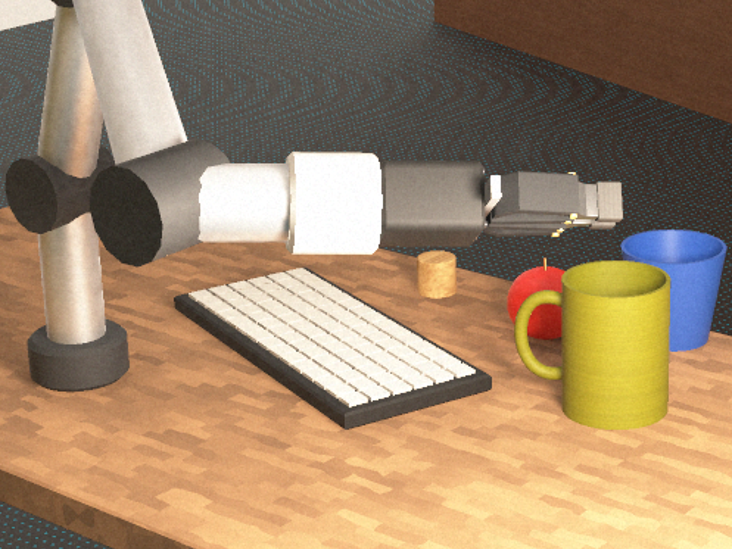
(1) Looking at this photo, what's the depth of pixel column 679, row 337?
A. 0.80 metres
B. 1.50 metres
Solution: B
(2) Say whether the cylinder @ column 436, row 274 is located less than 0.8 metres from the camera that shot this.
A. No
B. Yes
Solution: A
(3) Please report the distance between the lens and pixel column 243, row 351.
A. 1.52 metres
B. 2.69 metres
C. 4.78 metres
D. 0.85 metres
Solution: A
